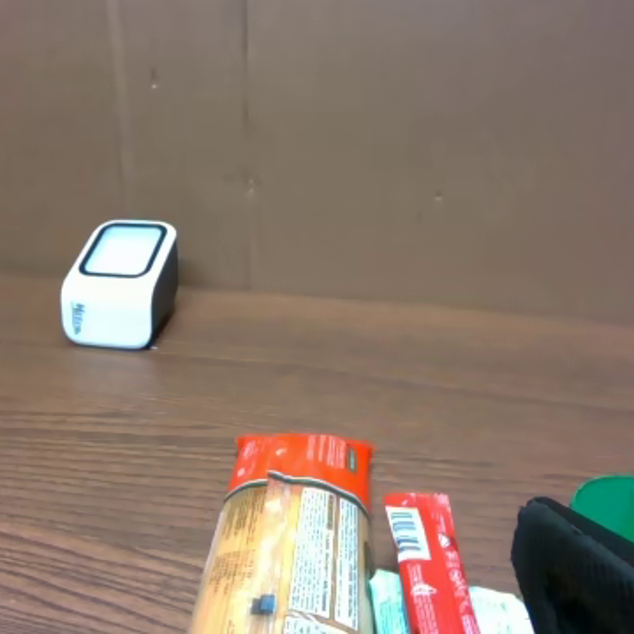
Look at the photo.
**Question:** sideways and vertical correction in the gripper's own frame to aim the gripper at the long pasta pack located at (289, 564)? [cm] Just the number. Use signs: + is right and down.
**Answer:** [2.1, 14.5]

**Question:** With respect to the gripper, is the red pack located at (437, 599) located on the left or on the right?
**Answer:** right

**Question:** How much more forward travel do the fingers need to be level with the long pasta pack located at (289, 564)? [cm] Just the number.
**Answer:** 12.1

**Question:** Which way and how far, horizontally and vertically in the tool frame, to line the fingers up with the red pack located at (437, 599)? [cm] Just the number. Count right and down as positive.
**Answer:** [8.2, 14.0]

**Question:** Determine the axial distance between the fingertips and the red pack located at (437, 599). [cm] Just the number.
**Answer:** 9.9

